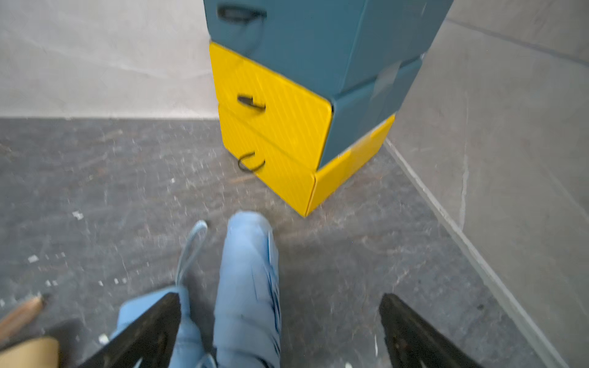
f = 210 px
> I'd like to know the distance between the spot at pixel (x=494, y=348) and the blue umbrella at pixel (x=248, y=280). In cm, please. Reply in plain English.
distance from the spot at pixel (x=494, y=348) to the blue umbrella at pixel (x=248, y=280) is roughly 24.4 cm
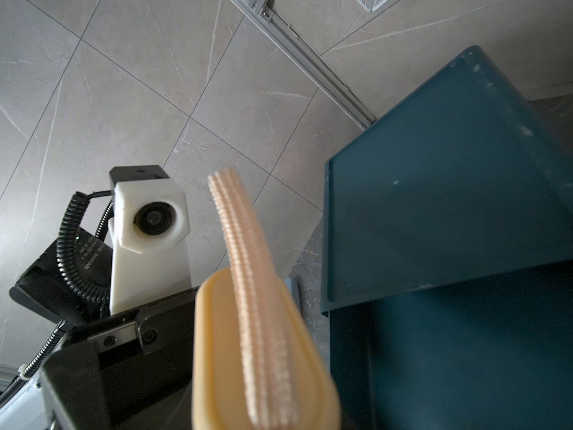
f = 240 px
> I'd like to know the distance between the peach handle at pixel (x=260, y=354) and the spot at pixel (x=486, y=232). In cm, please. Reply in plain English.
distance from the peach handle at pixel (x=260, y=354) to the spot at pixel (x=486, y=232) is roughly 16.5 cm
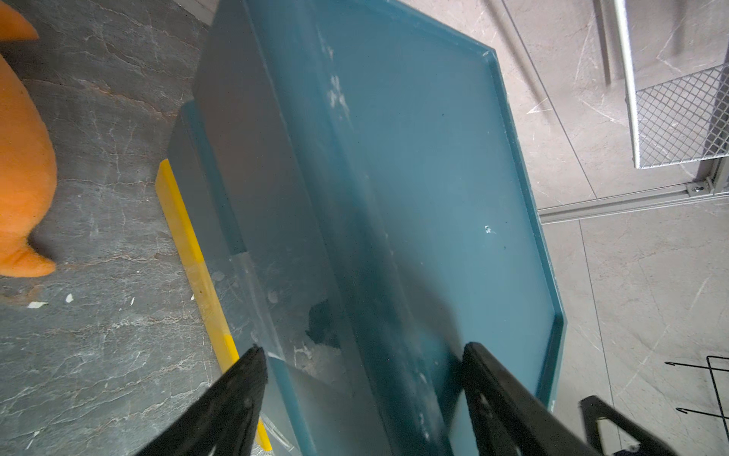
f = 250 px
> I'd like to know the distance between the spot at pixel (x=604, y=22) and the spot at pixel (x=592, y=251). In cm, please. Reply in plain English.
distance from the spot at pixel (x=604, y=22) to the spot at pixel (x=592, y=251) is roughly 59.4 cm
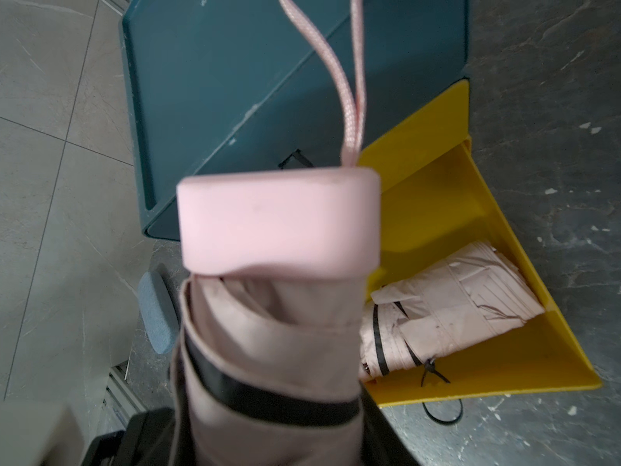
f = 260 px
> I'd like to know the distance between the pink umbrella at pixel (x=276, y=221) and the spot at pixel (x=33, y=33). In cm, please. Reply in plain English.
distance from the pink umbrella at pixel (x=276, y=221) to the spot at pixel (x=33, y=33) is roughly 65.5 cm
